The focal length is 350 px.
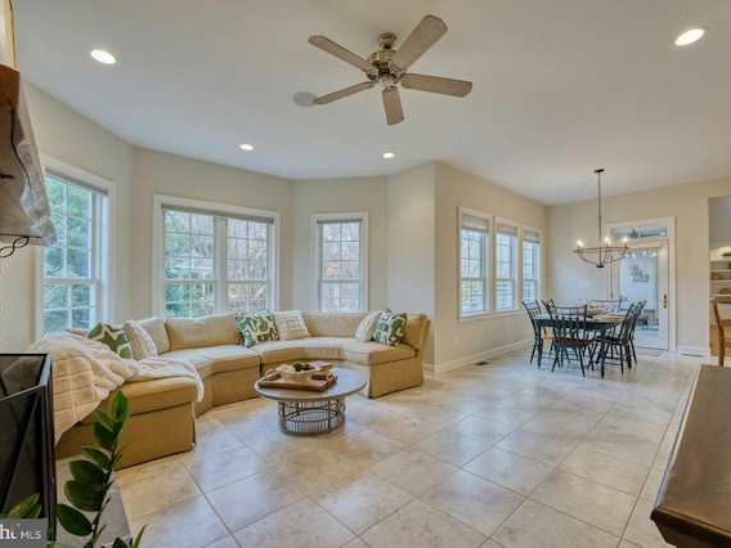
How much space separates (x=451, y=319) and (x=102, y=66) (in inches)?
178

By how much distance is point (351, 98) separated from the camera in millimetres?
3084

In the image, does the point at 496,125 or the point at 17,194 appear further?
the point at 496,125

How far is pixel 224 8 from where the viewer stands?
2.09 metres

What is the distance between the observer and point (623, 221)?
250 inches

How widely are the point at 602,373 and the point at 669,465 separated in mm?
4641

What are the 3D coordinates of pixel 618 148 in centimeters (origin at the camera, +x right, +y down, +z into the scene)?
(310, -153, 424)

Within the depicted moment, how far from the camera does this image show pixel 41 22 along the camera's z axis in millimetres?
2203

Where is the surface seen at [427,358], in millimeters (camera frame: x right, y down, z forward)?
(864, 1161, 4798)

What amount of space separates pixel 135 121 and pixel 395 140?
2.71m

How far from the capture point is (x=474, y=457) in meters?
2.51

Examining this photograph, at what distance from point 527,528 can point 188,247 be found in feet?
14.9

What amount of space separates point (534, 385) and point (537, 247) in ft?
12.4

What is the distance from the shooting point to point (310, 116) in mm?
3447

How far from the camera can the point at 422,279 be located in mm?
4799

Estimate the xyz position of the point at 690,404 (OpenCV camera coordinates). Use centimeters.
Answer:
(93, 37, 99)

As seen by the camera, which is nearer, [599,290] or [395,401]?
[395,401]

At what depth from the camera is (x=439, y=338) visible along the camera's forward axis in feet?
15.7

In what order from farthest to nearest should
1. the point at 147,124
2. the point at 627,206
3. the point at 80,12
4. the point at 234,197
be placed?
the point at 627,206
the point at 234,197
the point at 147,124
the point at 80,12

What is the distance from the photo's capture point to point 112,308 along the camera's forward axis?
380 cm

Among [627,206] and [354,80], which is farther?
[627,206]

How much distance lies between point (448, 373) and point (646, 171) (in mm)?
4199

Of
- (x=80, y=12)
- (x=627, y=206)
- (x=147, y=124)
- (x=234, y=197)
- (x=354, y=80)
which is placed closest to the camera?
(x=80, y=12)
